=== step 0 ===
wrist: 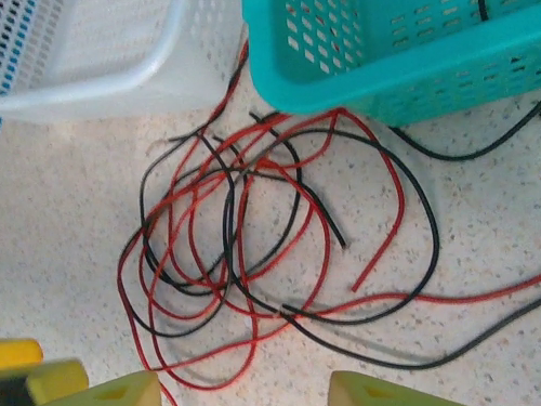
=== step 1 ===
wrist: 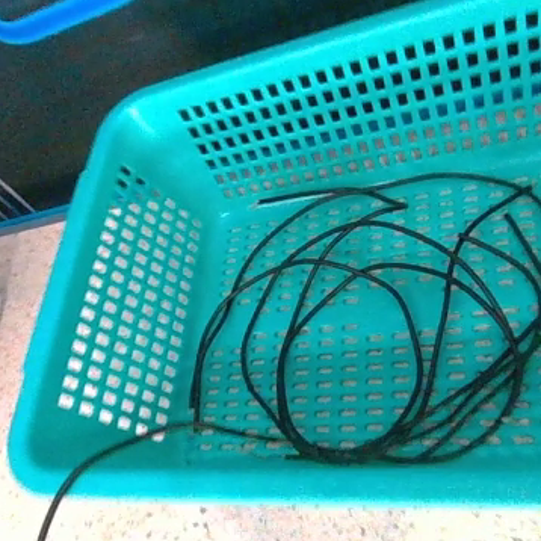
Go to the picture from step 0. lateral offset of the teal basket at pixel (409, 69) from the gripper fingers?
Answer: 63 millimetres right
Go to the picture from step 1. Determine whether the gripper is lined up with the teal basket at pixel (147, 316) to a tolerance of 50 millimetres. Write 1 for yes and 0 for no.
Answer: 0
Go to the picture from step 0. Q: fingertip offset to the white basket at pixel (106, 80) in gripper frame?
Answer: 84 millimetres left, 43 millimetres up, 209 millimetres forward
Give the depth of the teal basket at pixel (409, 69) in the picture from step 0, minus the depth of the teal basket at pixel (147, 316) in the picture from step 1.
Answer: -218 millimetres
